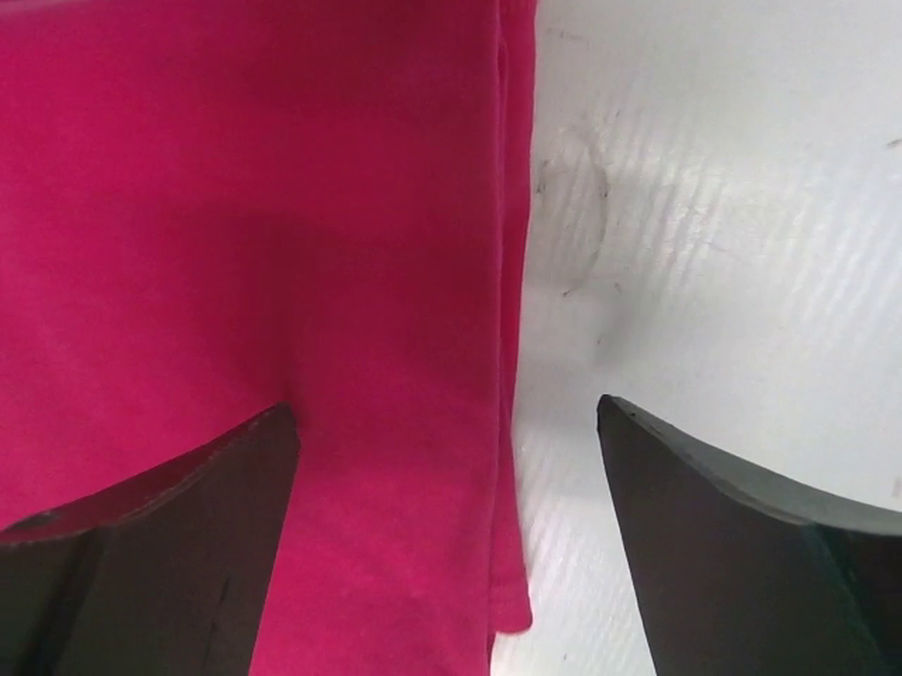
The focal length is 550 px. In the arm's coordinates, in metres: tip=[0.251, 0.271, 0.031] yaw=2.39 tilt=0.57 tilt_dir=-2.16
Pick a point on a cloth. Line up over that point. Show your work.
Cloth: pixel (264, 197)
Spot straight below the gripper: (451, 395)
Error right in the image: about -0.046 m
Error up in the image: about 0.055 m
Image right, in the arm's axes = (cos(yaw), sin(yaw)) = (cos(2.39), sin(2.39)) = (-0.731, 0.683)
Image up, in the arm's axes = (-sin(yaw), cos(yaw)) = (-0.683, -0.731)
Move = error right * image right + error up * image up = -0.046 * (-0.731, 0.683) + 0.055 * (-0.683, -0.731) = (-0.004, -0.072) m
New position = tip + move = (0.251, 0.271) + (-0.004, -0.072) = (0.247, 0.199) m
Length of the move = sqrt((-0.004)^2 + (-0.072)^2) = 0.072 m
Lined up before the move (within 0.02 m)? 0.072 >= 0.02, so no
